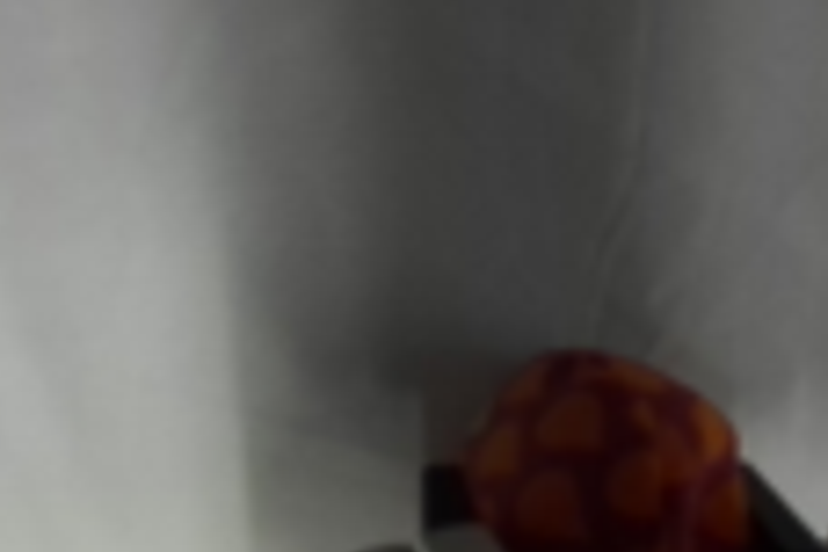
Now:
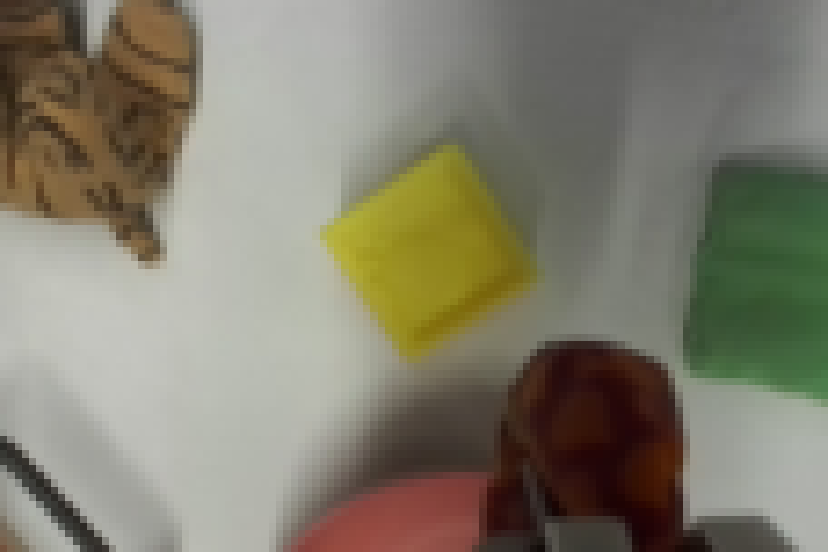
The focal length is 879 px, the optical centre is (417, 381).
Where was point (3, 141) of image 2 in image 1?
out of view
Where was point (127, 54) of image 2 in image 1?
out of view
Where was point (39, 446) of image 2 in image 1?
out of view
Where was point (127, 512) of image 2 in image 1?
out of view
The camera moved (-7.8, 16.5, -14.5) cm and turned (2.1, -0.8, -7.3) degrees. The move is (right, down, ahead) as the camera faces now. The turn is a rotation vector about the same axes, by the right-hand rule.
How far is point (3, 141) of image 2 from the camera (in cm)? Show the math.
In image 1: out of view, so can't triangulate
Depth by eye ≈ 28.6 cm
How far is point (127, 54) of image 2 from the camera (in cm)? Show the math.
In image 1: out of view, so can't triangulate
Depth by eye ≈ 31.2 cm
